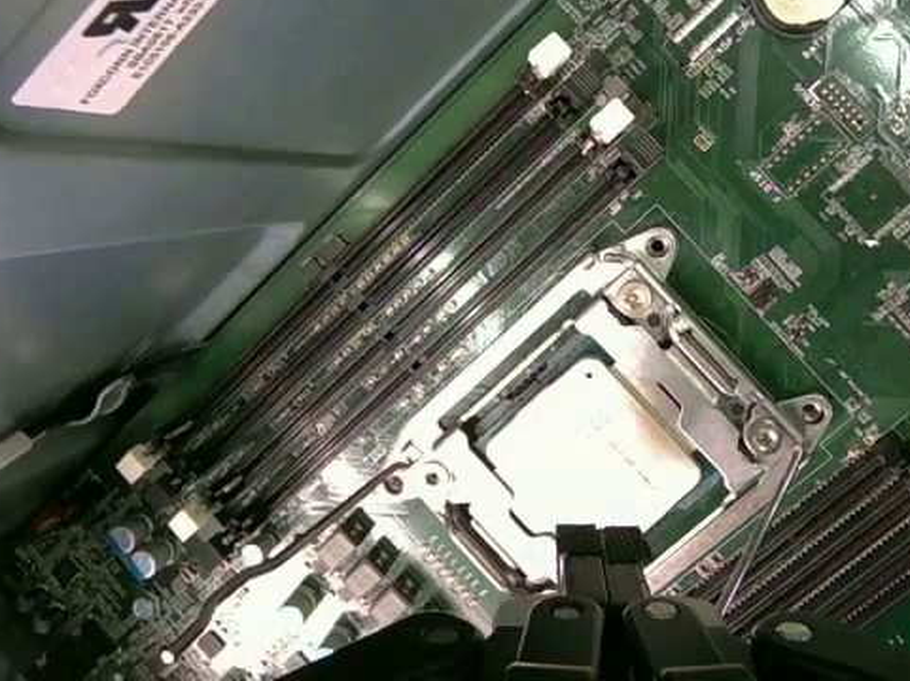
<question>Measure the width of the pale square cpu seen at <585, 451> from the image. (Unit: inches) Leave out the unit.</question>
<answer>1.7</answer>
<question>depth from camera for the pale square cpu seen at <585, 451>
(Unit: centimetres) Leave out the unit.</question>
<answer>18.4</answer>
